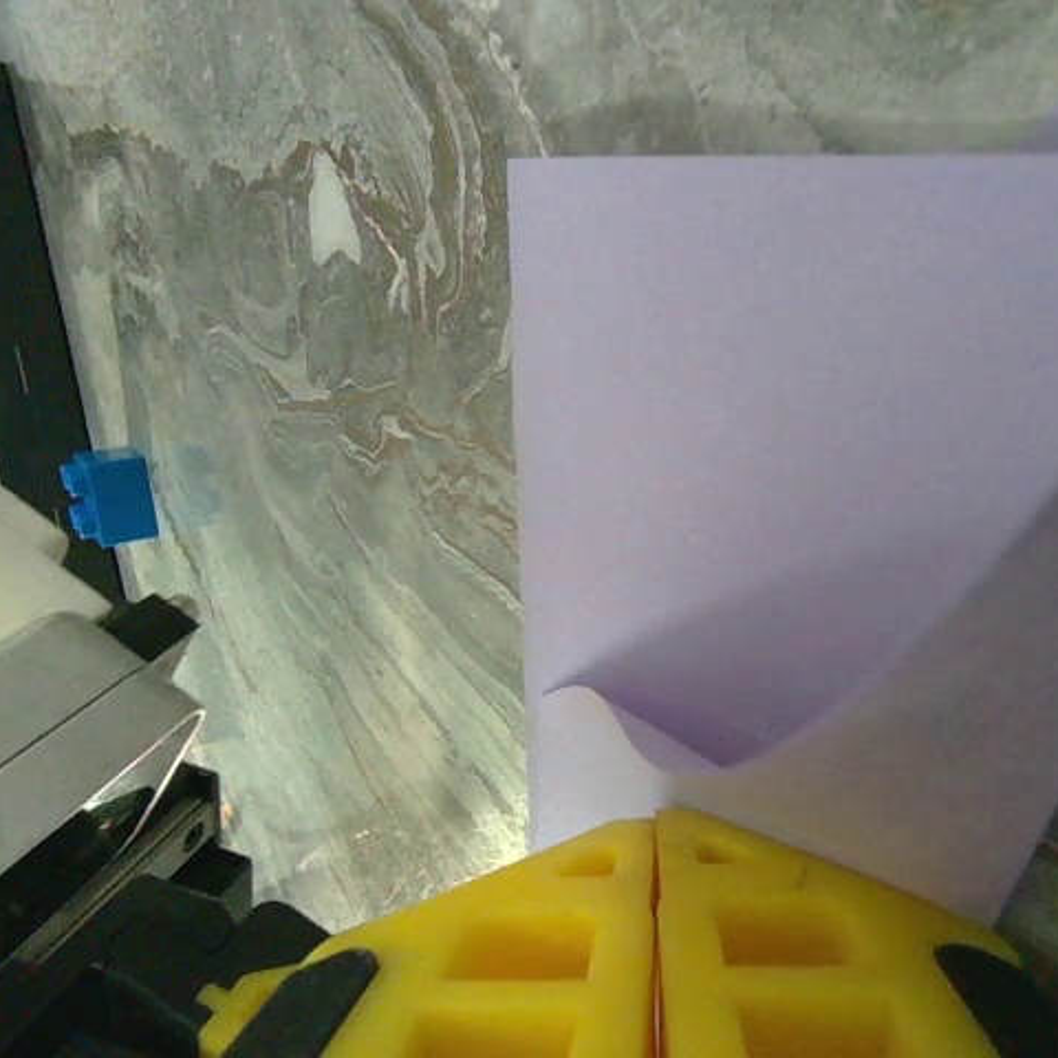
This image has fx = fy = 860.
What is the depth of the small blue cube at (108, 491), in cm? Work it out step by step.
True span: about 3.6 cm
Endpoints: (100, 450), (118, 543)
Span in the image = sqrt((118 - 100)^2 + (543 - 450)^2) = 95 px
Depth = focal length * true span / span in the image = 860 * 3.6 / 95 = 32.6 cm
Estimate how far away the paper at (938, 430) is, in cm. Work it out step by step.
True span: about 5.6 cm
Endpoints: (929, 160), (955, 907)
Span in the image = sqrt((955 - 929)^2 + (907 - 160)^2) = 747 px
Depth = focal length * true span / span in the image = 860 * 5.6 / 747 = 6.4 cm
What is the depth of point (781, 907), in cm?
7.1
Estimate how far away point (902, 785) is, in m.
0.068
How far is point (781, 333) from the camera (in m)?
0.070
